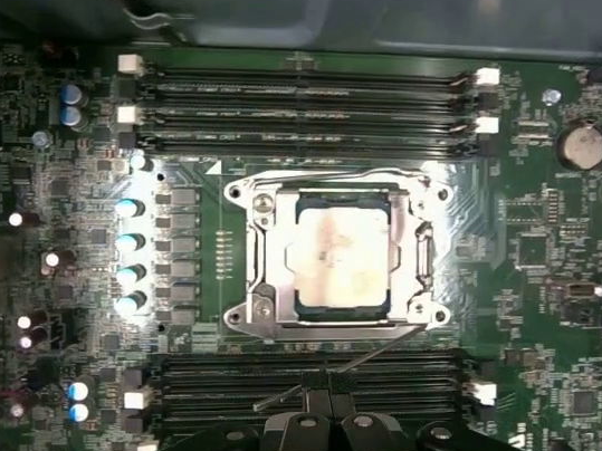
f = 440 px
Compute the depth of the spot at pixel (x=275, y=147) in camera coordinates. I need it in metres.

0.195 m

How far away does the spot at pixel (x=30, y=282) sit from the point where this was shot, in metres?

0.190 m

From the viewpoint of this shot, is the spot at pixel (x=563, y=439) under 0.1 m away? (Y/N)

N

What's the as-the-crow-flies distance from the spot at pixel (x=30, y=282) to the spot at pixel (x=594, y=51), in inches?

10.7 in

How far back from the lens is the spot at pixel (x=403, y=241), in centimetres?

19.7 cm

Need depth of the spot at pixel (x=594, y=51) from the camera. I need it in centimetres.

19.8 cm

